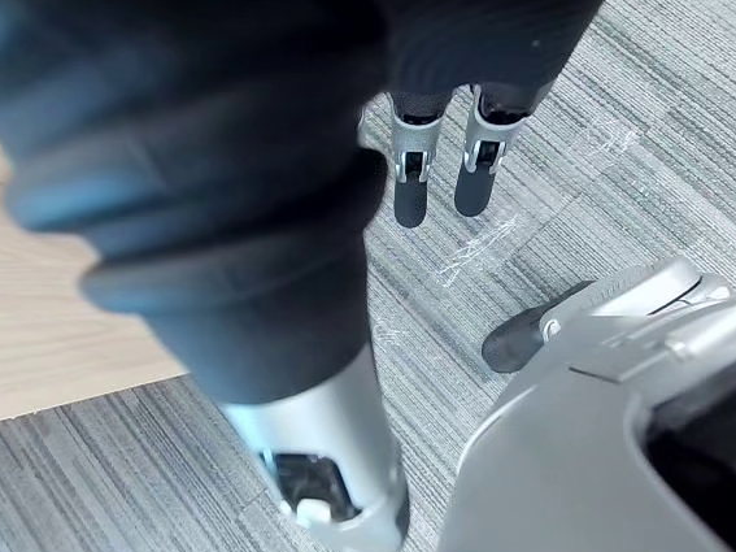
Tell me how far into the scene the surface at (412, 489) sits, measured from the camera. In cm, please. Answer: The surface at (412, 489) sits about 58.9 cm away.
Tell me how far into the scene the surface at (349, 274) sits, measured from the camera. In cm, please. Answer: The surface at (349, 274) sits about 6.9 cm away.
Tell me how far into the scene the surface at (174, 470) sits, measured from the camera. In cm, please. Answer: The surface at (174, 470) sits about 70.7 cm away.
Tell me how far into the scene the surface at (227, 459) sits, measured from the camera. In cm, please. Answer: The surface at (227, 459) sits about 67.4 cm away.
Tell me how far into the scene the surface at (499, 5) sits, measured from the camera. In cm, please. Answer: The surface at (499, 5) sits about 7.0 cm away.
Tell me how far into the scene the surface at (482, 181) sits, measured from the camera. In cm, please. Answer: The surface at (482, 181) sits about 19.9 cm away.
